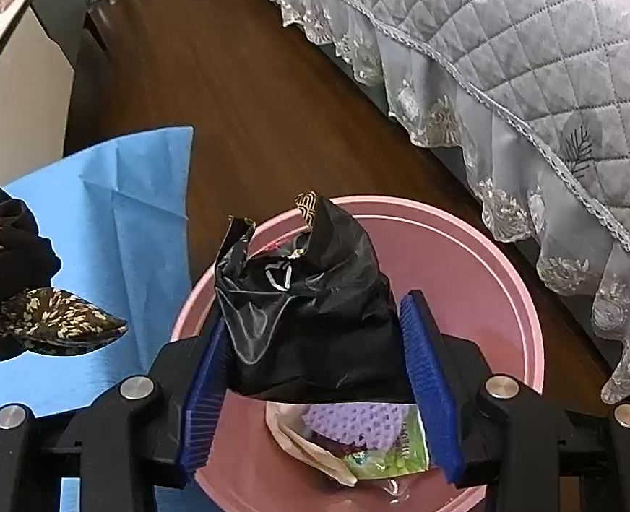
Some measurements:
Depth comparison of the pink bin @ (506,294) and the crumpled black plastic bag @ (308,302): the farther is the pink bin.
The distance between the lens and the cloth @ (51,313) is 140 mm.
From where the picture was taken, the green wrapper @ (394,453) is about 388 mm away.
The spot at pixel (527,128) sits 324 mm from the camera.
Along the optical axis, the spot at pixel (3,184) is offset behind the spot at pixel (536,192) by 95 mm.
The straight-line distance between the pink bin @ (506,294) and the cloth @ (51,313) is 262 mm.
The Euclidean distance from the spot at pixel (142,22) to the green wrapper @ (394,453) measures 1599 mm.
